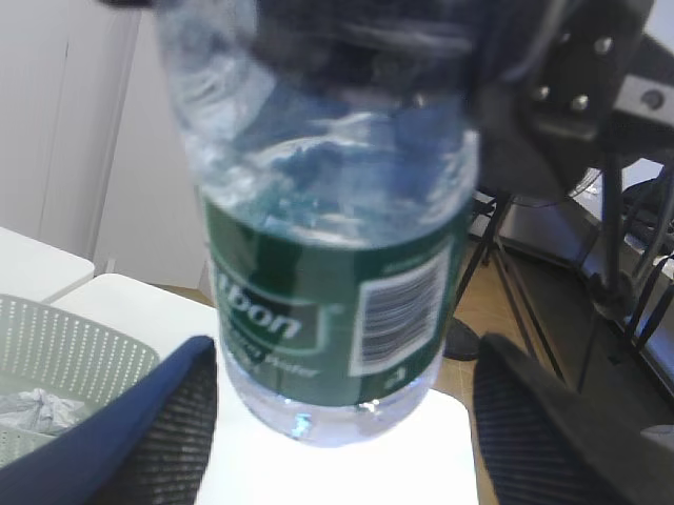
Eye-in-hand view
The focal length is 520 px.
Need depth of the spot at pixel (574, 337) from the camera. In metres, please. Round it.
2.82 metres.
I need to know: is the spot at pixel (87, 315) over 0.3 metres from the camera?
Yep.
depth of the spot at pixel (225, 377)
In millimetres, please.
658 millimetres.
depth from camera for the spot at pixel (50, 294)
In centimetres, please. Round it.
70 centimetres.
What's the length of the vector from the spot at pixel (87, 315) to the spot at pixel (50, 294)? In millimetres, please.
66 millimetres.
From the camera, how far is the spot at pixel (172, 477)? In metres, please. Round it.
0.09 metres.
